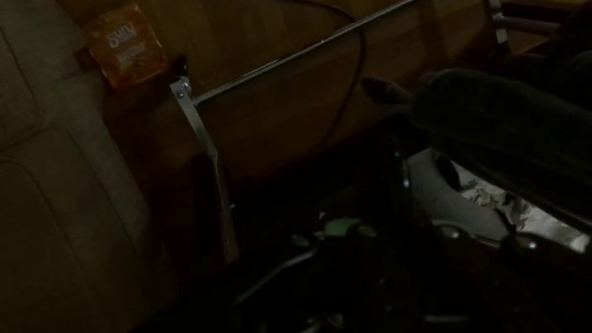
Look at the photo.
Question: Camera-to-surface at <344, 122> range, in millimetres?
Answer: 1182 mm

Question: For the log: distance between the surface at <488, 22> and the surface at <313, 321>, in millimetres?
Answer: 1105 mm

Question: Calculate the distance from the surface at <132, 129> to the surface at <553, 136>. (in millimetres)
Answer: 918 mm

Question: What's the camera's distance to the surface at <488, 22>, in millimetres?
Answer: 1066 mm

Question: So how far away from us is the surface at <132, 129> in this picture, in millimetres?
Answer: 1063 mm

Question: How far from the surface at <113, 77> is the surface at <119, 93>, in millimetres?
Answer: 40 mm

